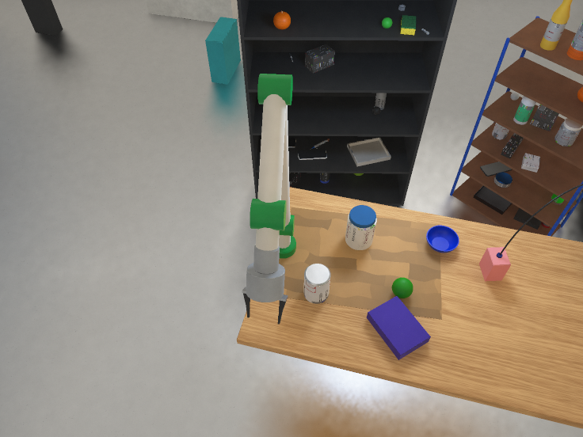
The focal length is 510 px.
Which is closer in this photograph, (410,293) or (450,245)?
(410,293)

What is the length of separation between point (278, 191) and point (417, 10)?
1504 mm

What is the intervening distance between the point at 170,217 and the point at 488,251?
182.0cm

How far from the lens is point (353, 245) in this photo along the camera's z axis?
62.15 inches

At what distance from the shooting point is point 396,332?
4.546 feet

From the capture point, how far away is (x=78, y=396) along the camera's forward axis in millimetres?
2203

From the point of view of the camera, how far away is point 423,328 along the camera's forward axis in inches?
54.88

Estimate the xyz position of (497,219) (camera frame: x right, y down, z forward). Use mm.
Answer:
(1116, 6, 2772)

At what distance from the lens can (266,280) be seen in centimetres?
104.3

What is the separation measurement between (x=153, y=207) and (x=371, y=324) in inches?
69.96

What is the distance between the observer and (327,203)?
5.632 ft

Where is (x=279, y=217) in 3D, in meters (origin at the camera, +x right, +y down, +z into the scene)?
(-0.024, -0.002, 1.002)

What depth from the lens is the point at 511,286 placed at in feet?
4.963

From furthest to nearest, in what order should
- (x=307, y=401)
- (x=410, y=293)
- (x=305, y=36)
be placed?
(x=307, y=401), (x=305, y=36), (x=410, y=293)

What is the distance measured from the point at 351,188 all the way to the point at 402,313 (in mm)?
1562

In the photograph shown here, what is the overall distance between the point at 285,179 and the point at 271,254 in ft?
1.018

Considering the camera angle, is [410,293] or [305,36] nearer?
[410,293]

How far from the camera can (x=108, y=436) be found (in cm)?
210.0

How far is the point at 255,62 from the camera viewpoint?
7.767 ft

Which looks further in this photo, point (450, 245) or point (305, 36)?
point (305, 36)

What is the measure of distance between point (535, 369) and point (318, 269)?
63.1 centimetres

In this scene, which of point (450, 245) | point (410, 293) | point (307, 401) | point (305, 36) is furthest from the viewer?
point (307, 401)

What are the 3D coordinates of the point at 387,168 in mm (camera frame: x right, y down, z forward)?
(502, -262, 2657)
